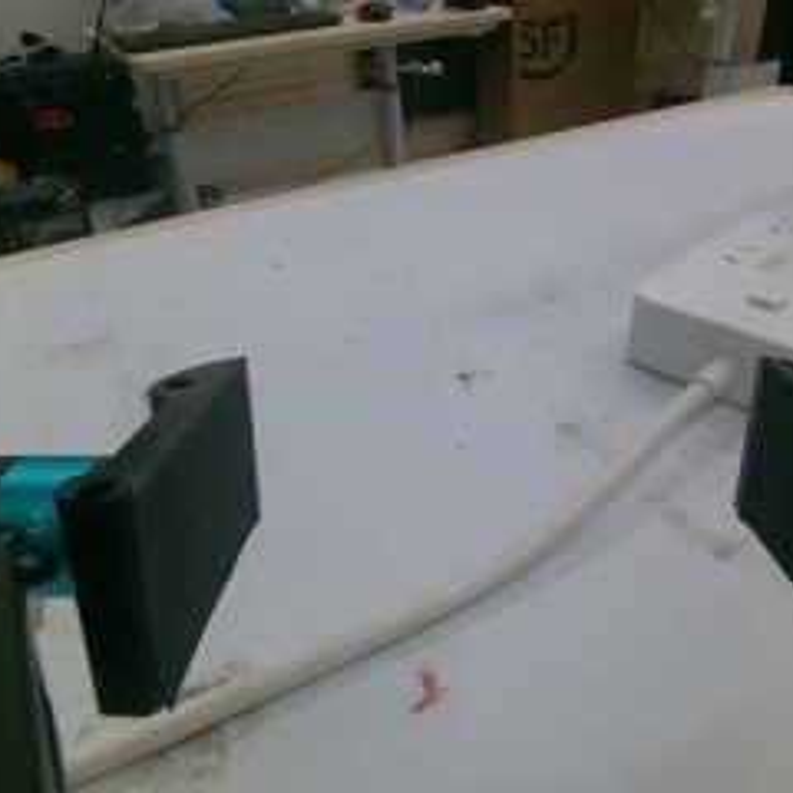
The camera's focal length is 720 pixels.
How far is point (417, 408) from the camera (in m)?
0.270
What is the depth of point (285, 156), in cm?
190.3
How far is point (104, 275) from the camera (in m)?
0.389
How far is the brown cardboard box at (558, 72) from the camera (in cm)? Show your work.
Physical span ≈ 56.5 cm
Edges: (480, 72), (632, 72)
Span in the image = 632 − 480 = 152 px
Depth = focal length × physical span ÷ span in the image = 720 × 56.5 ÷ 152 = 267.6 cm
